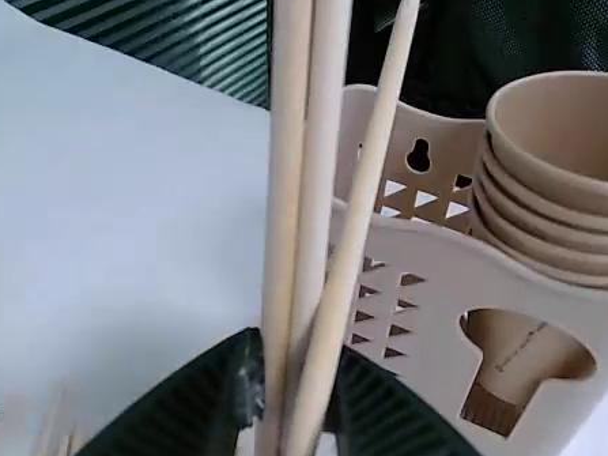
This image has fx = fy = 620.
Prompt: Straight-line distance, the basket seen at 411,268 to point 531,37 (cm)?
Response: 50 cm.

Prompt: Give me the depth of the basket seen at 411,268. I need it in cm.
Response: 22 cm.

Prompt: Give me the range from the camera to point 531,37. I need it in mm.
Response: 638 mm.

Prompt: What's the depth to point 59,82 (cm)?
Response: 60 cm.

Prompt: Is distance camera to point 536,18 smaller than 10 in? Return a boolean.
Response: False

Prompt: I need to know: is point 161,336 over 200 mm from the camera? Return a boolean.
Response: True

